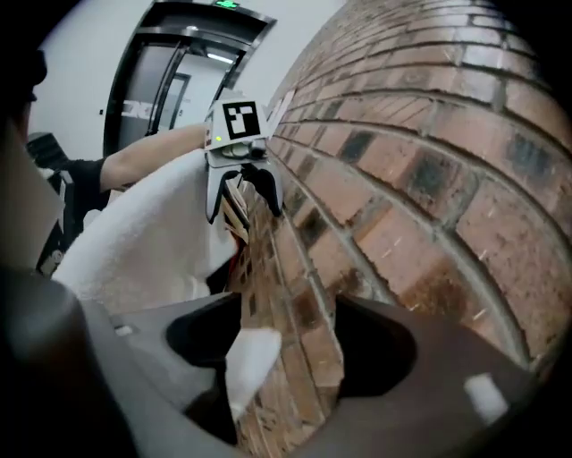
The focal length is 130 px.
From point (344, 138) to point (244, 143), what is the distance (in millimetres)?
153

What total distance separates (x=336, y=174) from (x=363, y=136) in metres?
0.059

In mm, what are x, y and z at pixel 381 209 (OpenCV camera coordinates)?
(81, -16, 103)

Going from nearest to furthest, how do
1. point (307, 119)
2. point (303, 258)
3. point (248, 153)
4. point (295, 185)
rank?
point (303, 258) → point (248, 153) → point (295, 185) → point (307, 119)

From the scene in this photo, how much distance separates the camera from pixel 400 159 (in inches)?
3.59

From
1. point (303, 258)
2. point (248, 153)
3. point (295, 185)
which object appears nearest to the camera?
point (303, 258)

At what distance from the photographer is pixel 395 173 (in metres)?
0.095

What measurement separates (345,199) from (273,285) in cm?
17.3

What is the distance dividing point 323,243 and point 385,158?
0.110 metres

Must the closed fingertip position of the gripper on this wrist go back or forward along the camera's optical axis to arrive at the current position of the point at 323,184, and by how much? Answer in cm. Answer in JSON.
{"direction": "forward", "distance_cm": 7.0}

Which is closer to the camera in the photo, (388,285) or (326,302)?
(388,285)

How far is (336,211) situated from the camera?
0.147 meters

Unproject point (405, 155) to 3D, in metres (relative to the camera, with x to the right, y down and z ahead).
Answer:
(0.104, -0.065, 0.088)

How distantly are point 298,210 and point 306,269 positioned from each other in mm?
95

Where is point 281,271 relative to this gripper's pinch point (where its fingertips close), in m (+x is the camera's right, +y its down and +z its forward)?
(-0.003, 0.016, 0.104)

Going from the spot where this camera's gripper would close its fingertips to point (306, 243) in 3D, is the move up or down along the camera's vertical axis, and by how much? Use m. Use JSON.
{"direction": "up", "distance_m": 0.033}

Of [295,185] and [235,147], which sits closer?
[235,147]

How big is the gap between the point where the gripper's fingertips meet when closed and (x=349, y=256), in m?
0.073

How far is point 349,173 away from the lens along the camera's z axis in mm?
143

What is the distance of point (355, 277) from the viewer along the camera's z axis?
10.9 centimetres

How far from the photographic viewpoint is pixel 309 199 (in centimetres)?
19.7

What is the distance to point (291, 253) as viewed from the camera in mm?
199

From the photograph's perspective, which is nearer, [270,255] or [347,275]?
[347,275]

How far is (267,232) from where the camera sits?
0.966 ft

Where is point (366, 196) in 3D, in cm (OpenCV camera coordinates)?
(7.7, -3.1, 11.8)

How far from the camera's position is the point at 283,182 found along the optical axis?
296 mm

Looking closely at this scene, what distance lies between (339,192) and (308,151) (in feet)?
0.449
